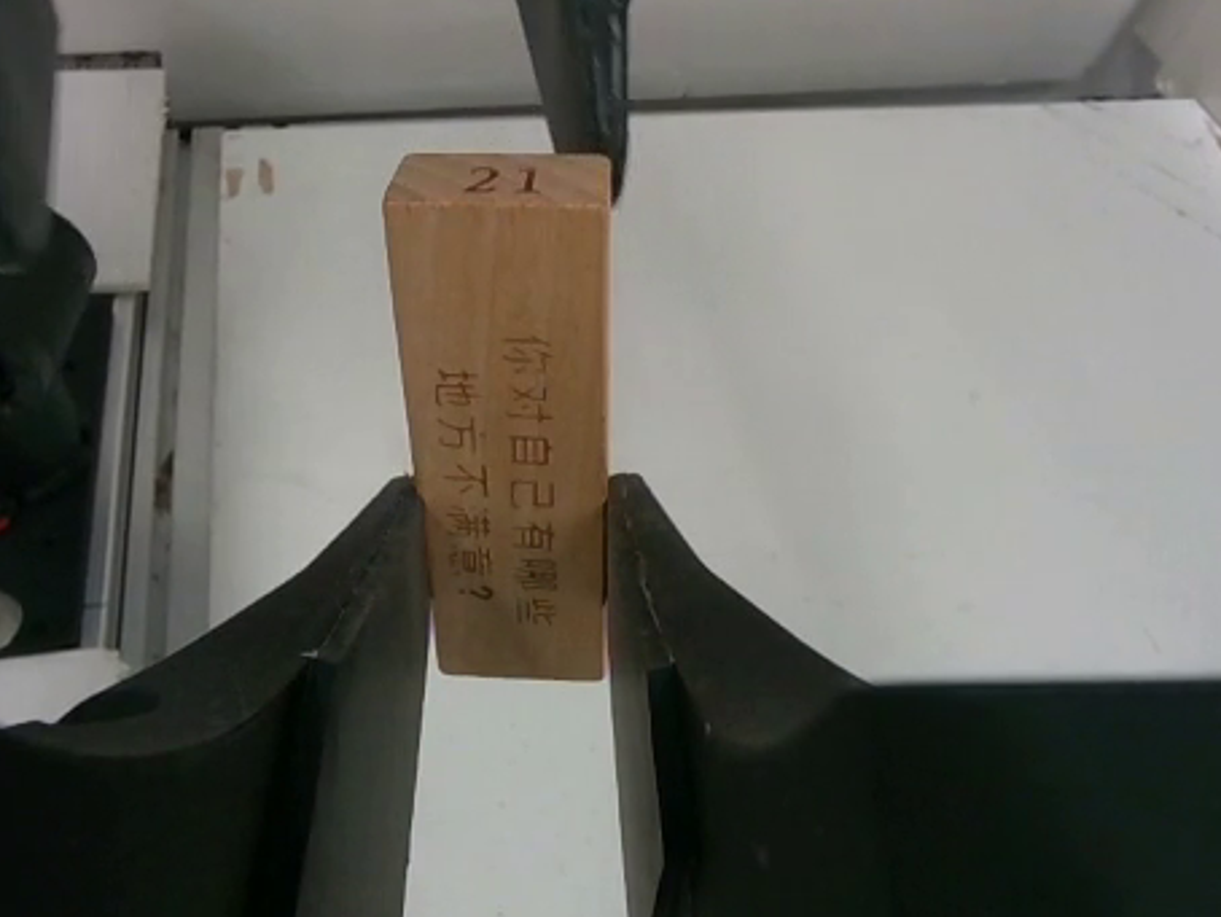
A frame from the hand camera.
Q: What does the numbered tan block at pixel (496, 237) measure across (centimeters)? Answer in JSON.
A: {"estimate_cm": 2.4}
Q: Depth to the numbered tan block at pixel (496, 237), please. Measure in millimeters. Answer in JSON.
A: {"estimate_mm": 115}
